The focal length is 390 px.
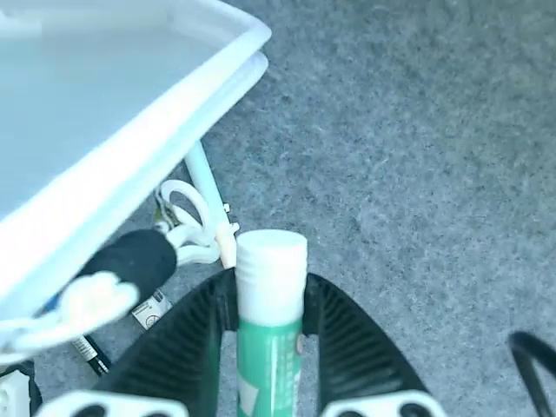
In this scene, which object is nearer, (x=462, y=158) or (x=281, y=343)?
(x=281, y=343)

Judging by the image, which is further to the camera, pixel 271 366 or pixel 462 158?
pixel 462 158

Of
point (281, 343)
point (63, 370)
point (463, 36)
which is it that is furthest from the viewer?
point (63, 370)

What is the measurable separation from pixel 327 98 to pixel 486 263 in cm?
14.6

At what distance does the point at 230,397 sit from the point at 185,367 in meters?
0.205

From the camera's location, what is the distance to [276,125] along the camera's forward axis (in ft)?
0.770

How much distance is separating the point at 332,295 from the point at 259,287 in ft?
0.072

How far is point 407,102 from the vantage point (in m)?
0.234

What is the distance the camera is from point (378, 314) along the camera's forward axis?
257 millimetres

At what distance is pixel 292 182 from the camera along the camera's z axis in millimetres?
241

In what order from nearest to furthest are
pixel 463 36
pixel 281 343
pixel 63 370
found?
pixel 281 343 → pixel 463 36 → pixel 63 370

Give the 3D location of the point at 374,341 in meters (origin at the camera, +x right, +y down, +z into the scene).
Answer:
(0.021, 0.032, 0.095)

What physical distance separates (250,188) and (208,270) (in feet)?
0.194

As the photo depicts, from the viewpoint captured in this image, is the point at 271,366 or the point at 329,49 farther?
the point at 329,49

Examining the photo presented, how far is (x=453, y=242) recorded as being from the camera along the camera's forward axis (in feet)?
0.818

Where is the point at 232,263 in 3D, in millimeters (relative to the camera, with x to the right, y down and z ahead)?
(-34, 34, 240)

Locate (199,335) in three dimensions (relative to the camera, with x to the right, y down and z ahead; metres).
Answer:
(-0.022, 0.032, 0.098)

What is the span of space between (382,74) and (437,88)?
0.034 m

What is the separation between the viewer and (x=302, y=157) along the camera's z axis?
9.36 inches

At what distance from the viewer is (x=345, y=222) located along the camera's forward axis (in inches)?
9.68

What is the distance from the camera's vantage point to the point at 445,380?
0.267m

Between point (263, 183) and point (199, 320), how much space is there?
0.476 ft

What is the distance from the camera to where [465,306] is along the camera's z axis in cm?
25.7
